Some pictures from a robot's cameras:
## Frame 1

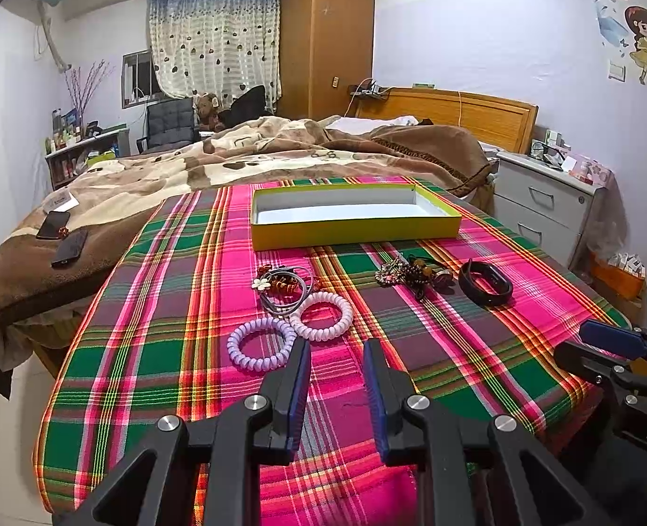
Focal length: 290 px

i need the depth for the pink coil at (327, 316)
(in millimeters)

Roughly 242mm from the viewpoint.

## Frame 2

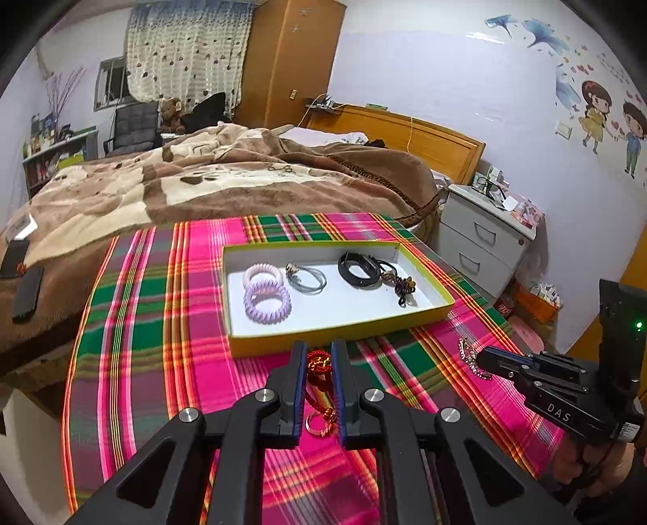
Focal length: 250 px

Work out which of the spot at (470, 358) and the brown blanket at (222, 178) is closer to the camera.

Should be the spot at (470, 358).

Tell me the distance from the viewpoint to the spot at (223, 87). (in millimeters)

1773mm, roughly.

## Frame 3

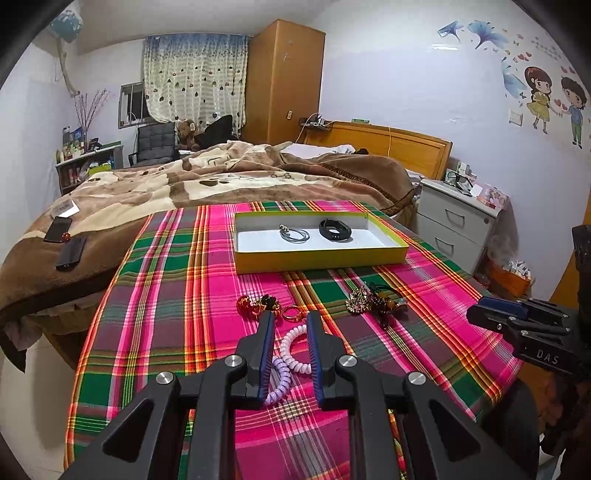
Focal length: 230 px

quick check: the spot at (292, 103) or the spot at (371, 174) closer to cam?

The spot at (371, 174) sits closer.

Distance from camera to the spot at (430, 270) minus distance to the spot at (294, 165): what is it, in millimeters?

Around -904mm, I think.

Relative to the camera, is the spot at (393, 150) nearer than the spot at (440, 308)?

No.

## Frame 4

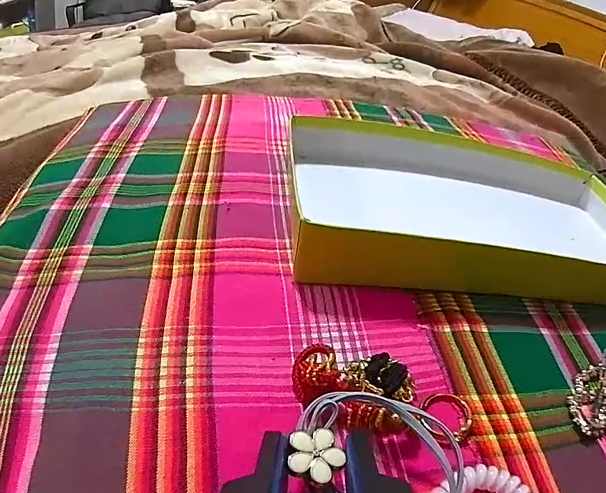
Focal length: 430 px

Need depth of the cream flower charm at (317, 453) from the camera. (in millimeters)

The depth is 107mm.

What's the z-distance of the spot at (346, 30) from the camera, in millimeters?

Its depth is about 1189mm.

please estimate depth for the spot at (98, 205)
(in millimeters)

Maybe 241mm.

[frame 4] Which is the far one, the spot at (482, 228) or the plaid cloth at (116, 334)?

The spot at (482, 228) is further away.

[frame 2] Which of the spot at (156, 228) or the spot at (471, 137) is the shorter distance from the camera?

Looks like the spot at (156, 228).

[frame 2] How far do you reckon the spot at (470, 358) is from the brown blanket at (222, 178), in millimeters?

Best guess: 829mm.

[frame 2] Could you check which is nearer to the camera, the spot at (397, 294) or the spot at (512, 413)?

The spot at (512, 413) is closest.

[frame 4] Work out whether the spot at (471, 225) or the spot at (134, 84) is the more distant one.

The spot at (134, 84) lies farther out.

